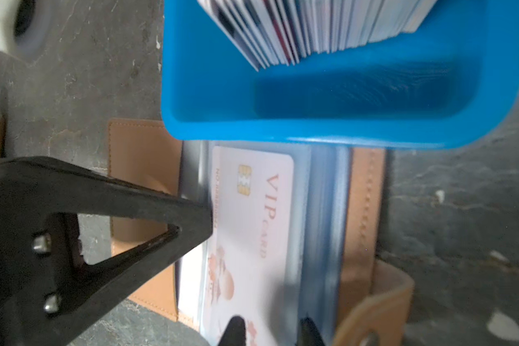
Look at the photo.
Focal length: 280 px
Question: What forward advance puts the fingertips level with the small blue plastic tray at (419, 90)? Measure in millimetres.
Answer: 27 millimetres

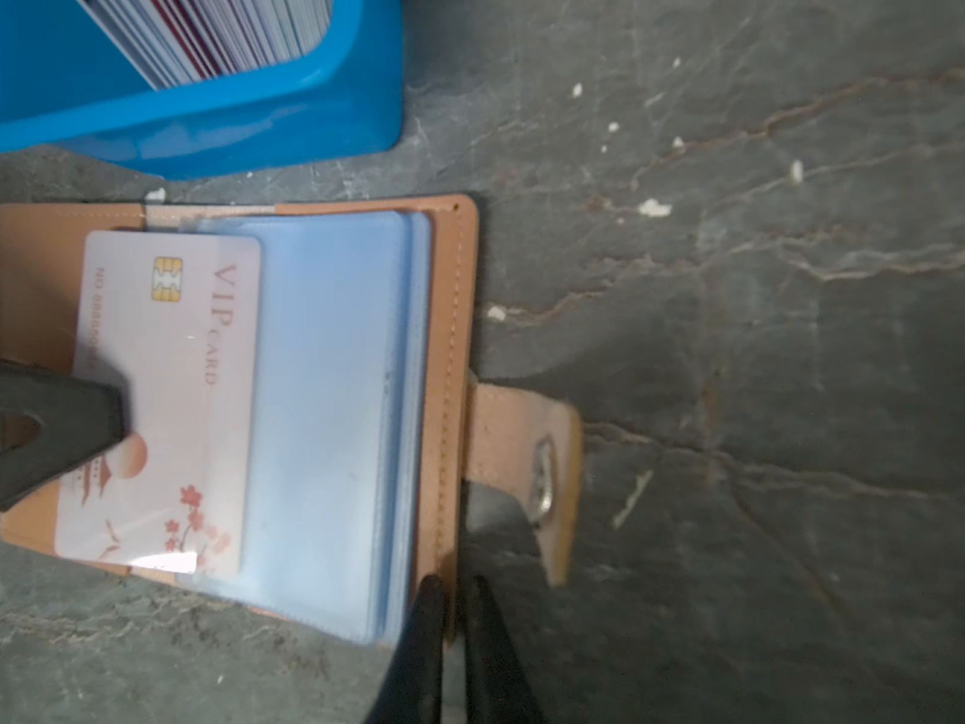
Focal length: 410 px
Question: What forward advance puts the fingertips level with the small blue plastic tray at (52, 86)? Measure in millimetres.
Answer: 50 millimetres

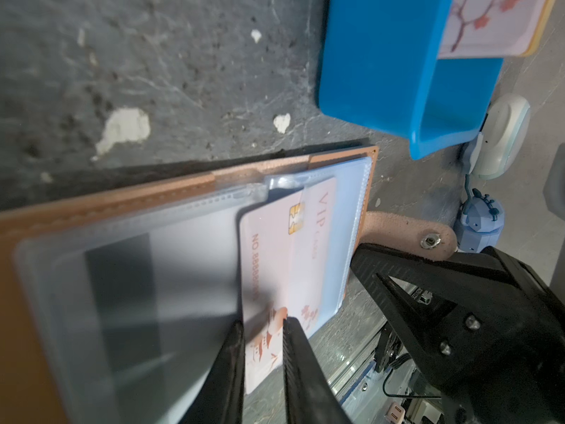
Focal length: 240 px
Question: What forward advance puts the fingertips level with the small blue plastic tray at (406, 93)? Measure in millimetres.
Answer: 6 millimetres

